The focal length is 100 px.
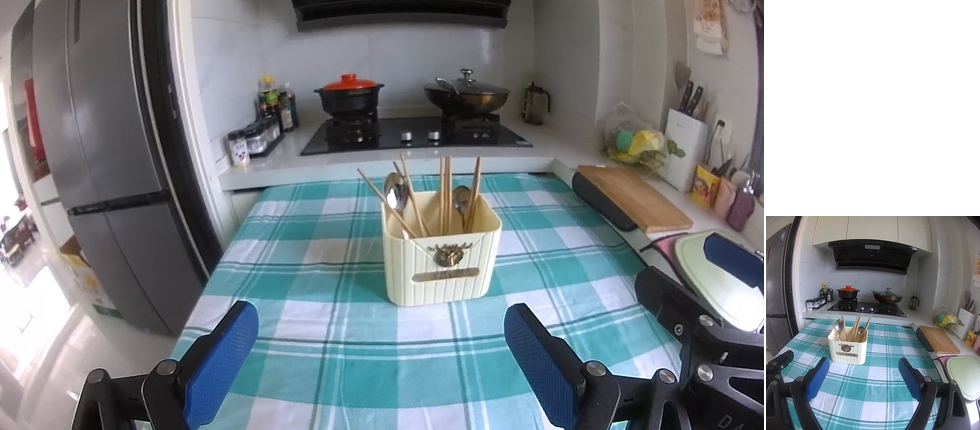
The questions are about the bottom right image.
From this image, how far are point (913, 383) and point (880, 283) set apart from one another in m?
1.314

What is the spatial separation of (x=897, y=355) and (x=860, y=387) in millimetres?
271

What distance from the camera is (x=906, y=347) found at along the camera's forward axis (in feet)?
1.901

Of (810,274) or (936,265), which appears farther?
(810,274)

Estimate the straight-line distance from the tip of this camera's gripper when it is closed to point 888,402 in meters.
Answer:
0.276

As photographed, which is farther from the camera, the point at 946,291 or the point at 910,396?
the point at 946,291

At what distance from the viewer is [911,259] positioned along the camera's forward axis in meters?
1.108

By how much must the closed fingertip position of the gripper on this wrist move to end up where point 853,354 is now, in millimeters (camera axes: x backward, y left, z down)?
(-271, 67, 84)

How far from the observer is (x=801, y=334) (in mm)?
582

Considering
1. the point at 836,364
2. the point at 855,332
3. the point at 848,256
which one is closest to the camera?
the point at 836,364

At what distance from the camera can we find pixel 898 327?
0.817m

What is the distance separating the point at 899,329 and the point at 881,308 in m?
0.339

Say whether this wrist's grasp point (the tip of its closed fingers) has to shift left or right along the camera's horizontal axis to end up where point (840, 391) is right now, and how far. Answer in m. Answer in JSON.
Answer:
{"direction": "left", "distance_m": 0.101}

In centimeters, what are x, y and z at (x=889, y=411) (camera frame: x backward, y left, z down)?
(-23.4, -6.3, 28.6)

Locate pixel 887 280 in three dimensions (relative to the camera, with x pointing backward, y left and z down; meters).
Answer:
(-1.238, -0.195, -0.565)

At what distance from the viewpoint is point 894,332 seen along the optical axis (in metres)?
0.747

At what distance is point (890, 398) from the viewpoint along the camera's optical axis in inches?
11.11

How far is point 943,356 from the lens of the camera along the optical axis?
0.412 m

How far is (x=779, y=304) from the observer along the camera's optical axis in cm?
69.1

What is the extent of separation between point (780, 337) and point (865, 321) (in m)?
1.076

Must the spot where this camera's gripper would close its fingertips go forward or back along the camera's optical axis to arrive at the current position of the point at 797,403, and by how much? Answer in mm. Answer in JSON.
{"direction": "back", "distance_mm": 87}

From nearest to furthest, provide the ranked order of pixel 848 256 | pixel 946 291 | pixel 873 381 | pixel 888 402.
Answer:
pixel 888 402
pixel 873 381
pixel 946 291
pixel 848 256

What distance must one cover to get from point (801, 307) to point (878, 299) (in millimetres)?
768

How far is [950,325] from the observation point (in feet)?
2.317

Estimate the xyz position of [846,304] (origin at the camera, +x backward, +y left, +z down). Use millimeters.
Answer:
(-1027, 269, -195)

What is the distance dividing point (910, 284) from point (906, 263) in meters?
0.331

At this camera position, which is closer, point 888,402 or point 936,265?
point 888,402
